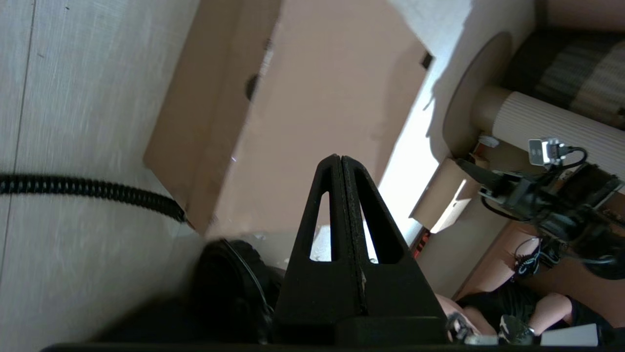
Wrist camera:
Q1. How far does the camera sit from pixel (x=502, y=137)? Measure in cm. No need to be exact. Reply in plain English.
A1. In camera coordinates, pixel (x=502, y=137) has a depth of 77 cm.

